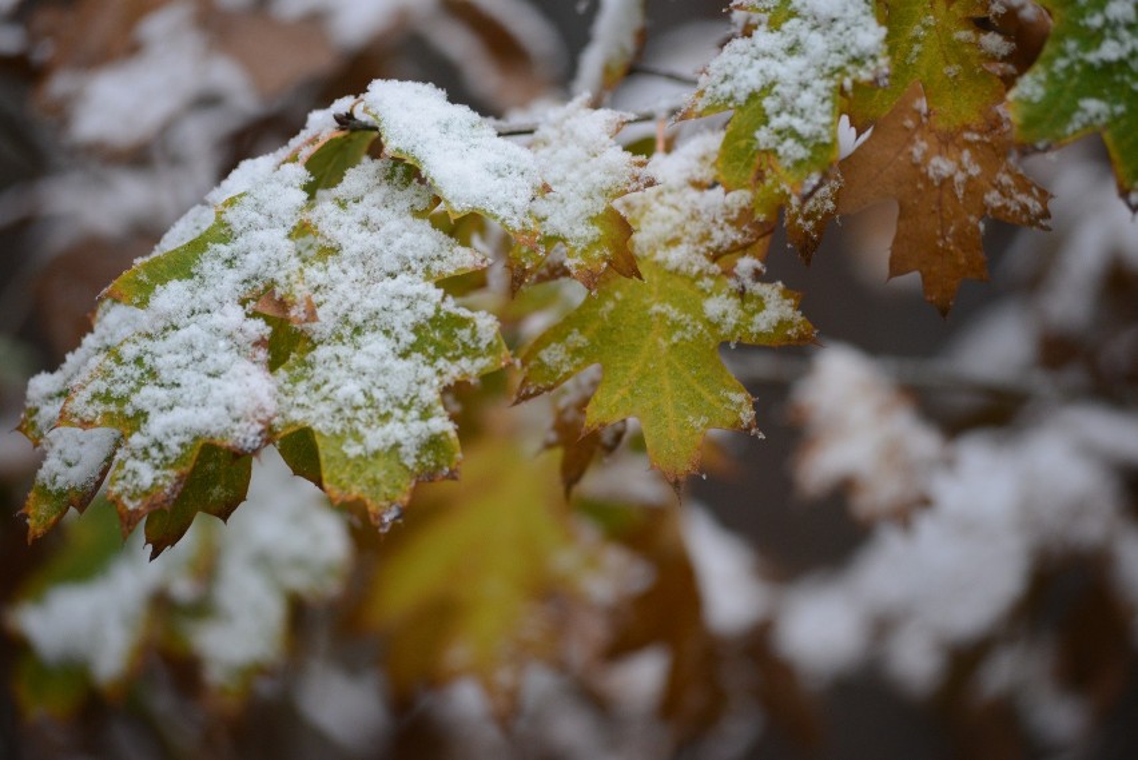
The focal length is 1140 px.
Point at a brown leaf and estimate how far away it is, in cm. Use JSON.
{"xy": [673, 627], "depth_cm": 41.2}
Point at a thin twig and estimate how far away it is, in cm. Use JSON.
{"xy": [904, 375], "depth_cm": 41.3}
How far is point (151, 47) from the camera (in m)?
0.398
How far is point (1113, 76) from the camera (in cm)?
23.0
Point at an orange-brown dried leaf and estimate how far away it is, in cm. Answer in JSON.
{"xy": [939, 191], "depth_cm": 25.5}
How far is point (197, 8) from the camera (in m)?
0.398
